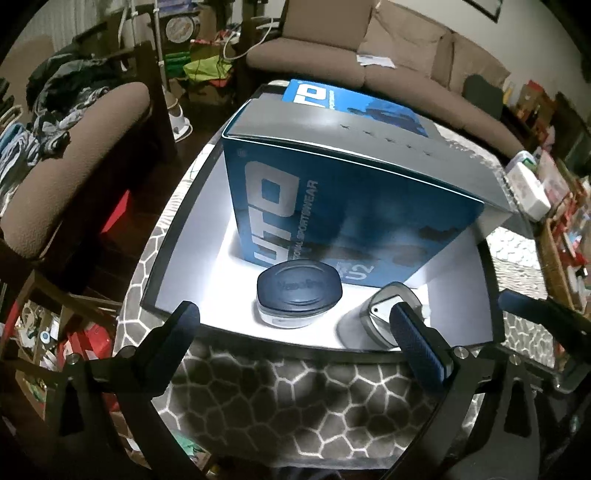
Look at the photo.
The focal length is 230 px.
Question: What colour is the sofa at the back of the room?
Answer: The sofa is brown.

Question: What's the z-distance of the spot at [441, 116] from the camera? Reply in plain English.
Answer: 0.893 m from the camera.

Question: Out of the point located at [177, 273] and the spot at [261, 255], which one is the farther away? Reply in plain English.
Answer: The spot at [261, 255] is deeper.

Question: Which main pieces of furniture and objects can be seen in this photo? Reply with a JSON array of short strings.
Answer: ["sofa", "table", "tablecloth", "cardboard box", "tray", "lidded container", "metallic cylindrical container", "pile of clothes", "gripper jaws"]

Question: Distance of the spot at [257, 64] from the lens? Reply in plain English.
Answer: That's 0.899 m.

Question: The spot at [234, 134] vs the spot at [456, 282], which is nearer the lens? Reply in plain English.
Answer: The spot at [234, 134] is closest.

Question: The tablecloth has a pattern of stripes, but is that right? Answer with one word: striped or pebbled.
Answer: Pebbled

